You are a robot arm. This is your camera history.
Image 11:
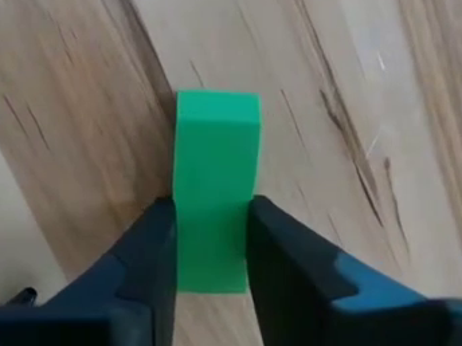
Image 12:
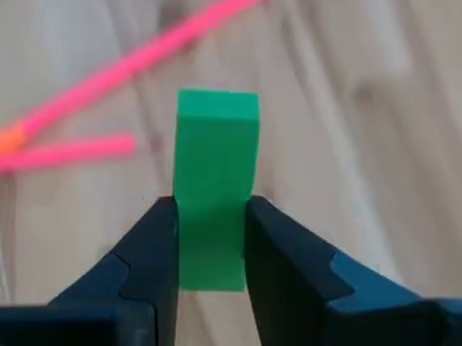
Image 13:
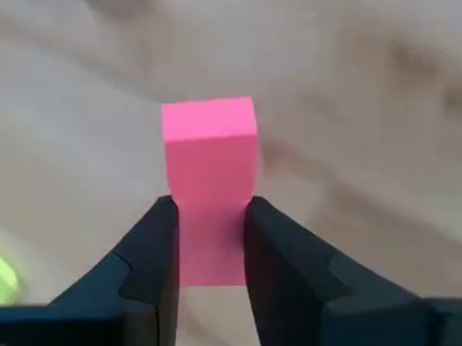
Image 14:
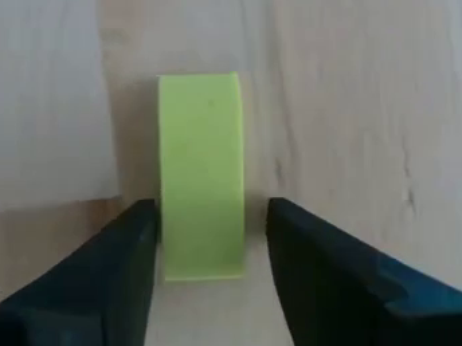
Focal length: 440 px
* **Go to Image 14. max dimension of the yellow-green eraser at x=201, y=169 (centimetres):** 4.4
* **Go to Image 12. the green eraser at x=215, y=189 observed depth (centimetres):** 9.9
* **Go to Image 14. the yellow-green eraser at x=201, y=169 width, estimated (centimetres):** 1.8
